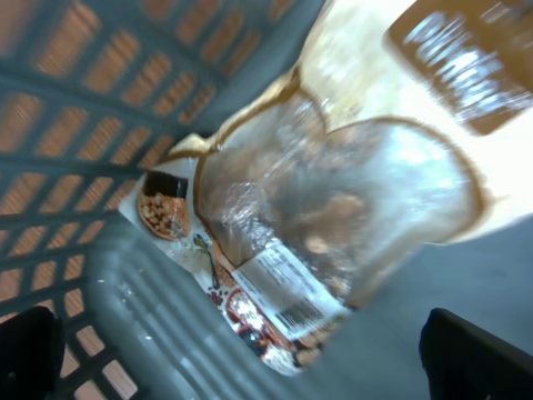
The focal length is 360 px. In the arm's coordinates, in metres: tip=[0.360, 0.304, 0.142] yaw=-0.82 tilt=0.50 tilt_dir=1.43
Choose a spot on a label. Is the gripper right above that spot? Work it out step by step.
Label: at (299, 306)
Going straight down, the gripper lands at: (287, 254)
Gap right in the image ≈ 0.007 m
Gap up in the image ≈ -0.026 m
Image right, in the arm's axes = (cos(yaw), sin(yaw)) = (cos(-0.82), sin(-0.82)) = (0.682, -0.731)
Image up, in the arm's axes = (-sin(yaw), cos(yaw)) = (0.731, 0.682)
Move = gap right × image right + gap up × image up = 0.007 × (0.682, -0.731) + (-0.026) × (0.731, 0.682) = (-0.014, -0.023) m
Target = tip + move = (0.360, 0.304) + (-0.014, -0.023) = (0.346, 0.281) m
Distance to move = √((-0.014)² + (-0.023)²) = 0.027 m
Lined up (within 0.02 m)? 0.027 ≥ 0.02, so no
